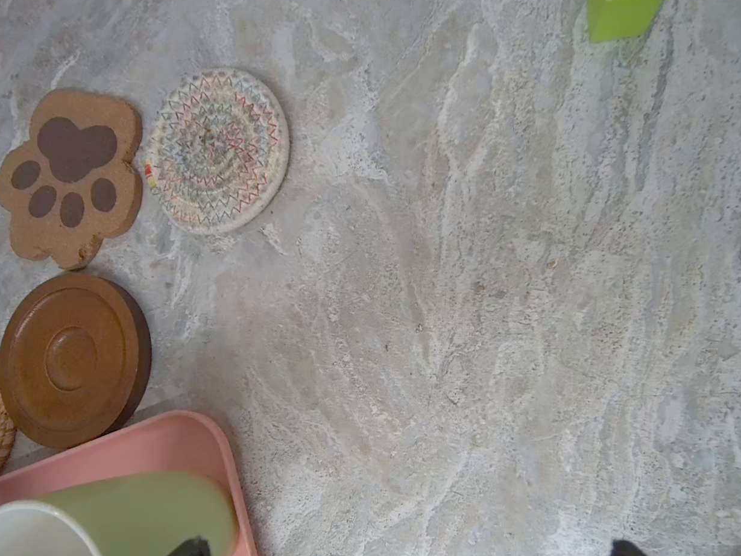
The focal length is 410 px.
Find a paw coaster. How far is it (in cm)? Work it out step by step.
Pixel: (67, 178)
Endpoints: (52, 257), (92, 93)
Span in the image = sqrt((92 - 52)^2 + (257 - 93)^2) = 169 px
Physical span ≈ 11.6 cm
Distance from the camera = focal length * physical span / span in the image = 410 * 11.6 / 169 = 28.1 cm
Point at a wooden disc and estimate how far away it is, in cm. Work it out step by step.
Pixel: (75, 346)
Endpoints: (38, 286), (107, 429)
Span in the image = sqrt((107 - 38)^2 + (429 - 286)^2) = 159 px
Physical span ≈ 10.9 cm
Distance from the camera = focal length * physical span / span in the image = 410 * 10.9 / 159 = 28.1 cm
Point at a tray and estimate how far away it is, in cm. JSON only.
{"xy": [175, 442], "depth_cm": 26.4}
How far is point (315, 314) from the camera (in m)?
0.261
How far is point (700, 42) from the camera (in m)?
0.237
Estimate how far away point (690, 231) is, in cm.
22.9
